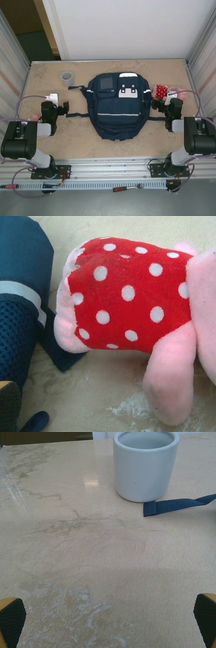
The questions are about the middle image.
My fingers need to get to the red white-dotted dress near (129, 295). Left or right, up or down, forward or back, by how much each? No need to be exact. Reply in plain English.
0 inches left, 1 inch up and 2 inches forward in the hand's frame.
